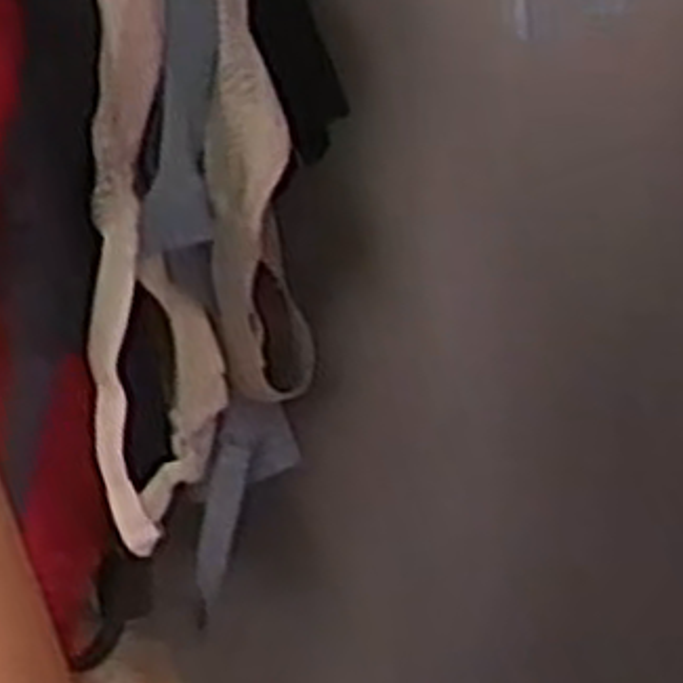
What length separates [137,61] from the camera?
65.5 centimetres

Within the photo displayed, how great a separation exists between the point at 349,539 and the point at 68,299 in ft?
1.520

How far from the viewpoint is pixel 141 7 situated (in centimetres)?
65.5

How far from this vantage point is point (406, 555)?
3.351 ft

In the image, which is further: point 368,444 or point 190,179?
point 368,444

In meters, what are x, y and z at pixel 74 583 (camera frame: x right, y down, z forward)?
(-0.112, 0.101, 0.659)

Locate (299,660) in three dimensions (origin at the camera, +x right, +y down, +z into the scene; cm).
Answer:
(-2.8, 21.1, 105.8)

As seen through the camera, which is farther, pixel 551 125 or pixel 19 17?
pixel 551 125

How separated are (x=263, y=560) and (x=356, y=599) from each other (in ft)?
0.216

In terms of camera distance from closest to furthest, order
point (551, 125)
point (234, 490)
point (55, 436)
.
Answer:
1. point (55, 436)
2. point (234, 490)
3. point (551, 125)

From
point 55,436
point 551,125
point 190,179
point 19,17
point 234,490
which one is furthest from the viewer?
point 551,125

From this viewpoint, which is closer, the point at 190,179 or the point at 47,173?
the point at 47,173

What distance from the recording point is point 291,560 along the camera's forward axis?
1039 millimetres

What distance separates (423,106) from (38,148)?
50.8 centimetres

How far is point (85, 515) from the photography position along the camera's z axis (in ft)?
2.134

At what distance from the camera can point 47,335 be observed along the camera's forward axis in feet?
1.925

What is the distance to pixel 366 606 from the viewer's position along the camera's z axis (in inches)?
41.00

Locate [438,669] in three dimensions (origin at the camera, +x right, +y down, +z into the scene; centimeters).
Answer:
(6.3, 21.3, 104.3)

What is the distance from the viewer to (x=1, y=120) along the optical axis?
55.7 centimetres

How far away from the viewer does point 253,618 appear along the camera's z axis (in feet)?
3.463

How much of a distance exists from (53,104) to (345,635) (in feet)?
1.818

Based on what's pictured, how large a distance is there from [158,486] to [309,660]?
35.7 cm

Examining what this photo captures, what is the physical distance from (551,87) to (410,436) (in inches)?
9.22
